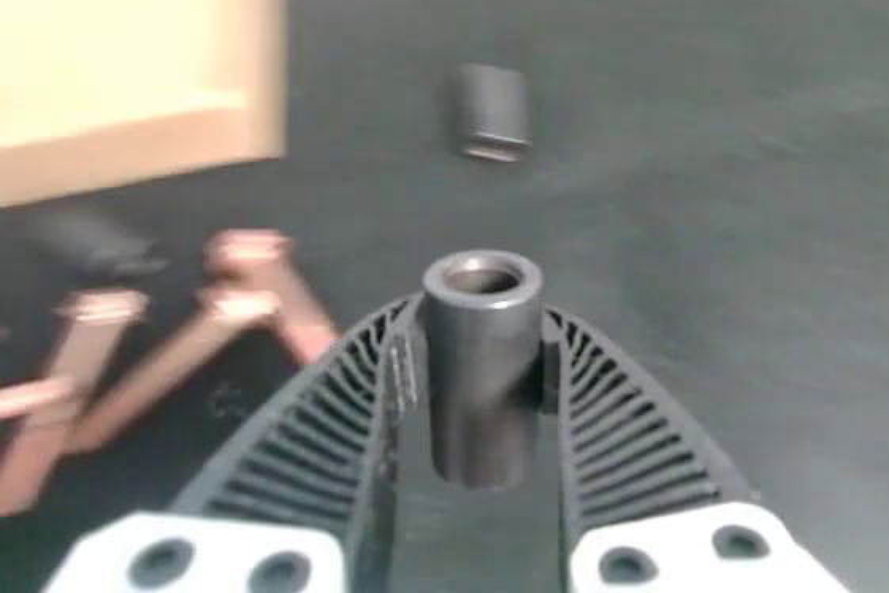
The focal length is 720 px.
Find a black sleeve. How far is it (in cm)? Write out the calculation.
Pixel: (479, 379)
Opposite edges: (483, 251), (483, 487)
Span in pixels = 487 - 251 = 236 px
True span ~ 4.2 cm
Depth = focal length * true span / span in pixels = 720 * 4.2 / 236 = 12.8 cm
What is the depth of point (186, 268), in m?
0.281
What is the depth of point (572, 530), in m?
0.081
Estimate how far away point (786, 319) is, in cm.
25.7
